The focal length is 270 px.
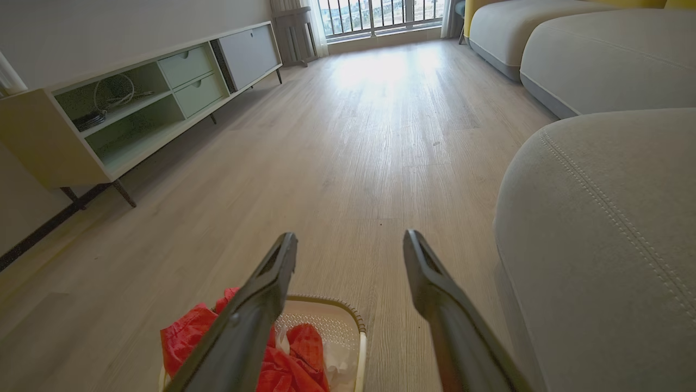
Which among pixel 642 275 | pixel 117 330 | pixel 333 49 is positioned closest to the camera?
pixel 642 275

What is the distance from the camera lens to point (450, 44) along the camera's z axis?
269.8cm

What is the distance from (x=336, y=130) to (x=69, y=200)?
51.68 inches

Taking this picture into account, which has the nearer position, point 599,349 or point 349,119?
point 599,349

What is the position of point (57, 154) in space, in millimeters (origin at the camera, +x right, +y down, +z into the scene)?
(-1094, -156, 968)

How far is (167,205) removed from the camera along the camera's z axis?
1.122 m

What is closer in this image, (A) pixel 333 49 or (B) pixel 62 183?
(B) pixel 62 183

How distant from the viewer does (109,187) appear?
139.0cm

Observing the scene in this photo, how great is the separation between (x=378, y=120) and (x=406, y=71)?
0.996 m

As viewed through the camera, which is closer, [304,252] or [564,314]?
[564,314]

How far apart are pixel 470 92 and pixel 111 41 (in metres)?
2.005

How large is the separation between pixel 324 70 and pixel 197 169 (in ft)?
6.121

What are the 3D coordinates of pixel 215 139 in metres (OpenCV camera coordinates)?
(-0.824, -0.352, 1.666)

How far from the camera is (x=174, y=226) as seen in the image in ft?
3.233

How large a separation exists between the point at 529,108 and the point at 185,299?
5.091 feet

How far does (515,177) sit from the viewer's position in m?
0.450

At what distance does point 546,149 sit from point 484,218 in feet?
1.277

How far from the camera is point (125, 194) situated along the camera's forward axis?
1.103 metres

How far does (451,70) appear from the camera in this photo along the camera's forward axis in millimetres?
1960

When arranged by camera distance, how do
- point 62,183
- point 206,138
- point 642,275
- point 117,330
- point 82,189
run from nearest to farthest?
point 642,275 → point 117,330 → point 62,183 → point 82,189 → point 206,138

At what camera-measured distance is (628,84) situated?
68.3cm

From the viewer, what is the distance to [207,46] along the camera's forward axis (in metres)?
1.562

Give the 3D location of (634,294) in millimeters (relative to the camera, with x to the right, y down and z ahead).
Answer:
(250, 86, 223)
